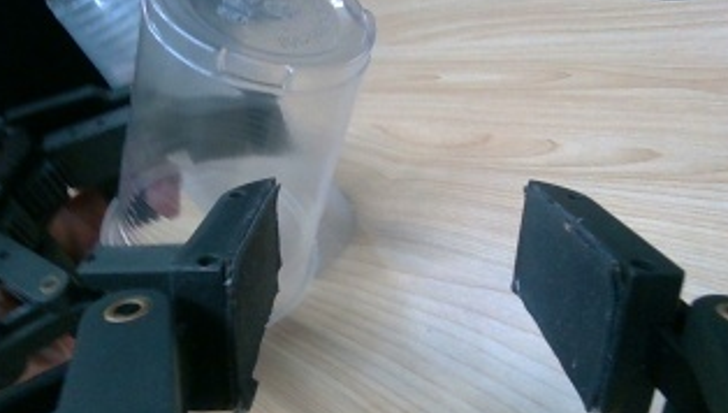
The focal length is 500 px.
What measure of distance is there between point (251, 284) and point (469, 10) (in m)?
0.416

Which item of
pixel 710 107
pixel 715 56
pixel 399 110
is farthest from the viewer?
pixel 399 110

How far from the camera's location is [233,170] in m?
0.136

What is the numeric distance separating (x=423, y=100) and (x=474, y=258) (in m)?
0.157

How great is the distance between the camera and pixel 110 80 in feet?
0.738

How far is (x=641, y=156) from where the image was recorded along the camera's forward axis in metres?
0.252

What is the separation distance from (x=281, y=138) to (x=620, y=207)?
0.579 feet

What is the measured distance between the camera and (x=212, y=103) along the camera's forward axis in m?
0.120

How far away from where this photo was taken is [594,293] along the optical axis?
0.258 ft

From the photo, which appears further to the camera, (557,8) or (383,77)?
(383,77)

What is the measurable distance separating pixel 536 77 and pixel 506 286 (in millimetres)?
162

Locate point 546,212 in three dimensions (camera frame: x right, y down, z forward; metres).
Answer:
(0.034, 0.001, 0.094)

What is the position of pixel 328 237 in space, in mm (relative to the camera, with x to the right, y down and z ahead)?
(-21, 18, 295)

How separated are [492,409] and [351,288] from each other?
0.333 feet

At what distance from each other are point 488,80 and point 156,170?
27.0cm

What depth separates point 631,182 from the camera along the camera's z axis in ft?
0.802

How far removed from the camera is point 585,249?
0.081m

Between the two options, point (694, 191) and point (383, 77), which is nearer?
point (694, 191)

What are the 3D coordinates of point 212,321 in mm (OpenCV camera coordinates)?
(-22, 16, 71)

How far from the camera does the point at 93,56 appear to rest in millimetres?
218

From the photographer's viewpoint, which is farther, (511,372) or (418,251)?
(418,251)

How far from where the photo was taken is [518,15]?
0.397m

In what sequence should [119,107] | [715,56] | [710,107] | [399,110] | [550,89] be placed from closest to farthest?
[119,107] < [710,107] < [715,56] < [550,89] < [399,110]
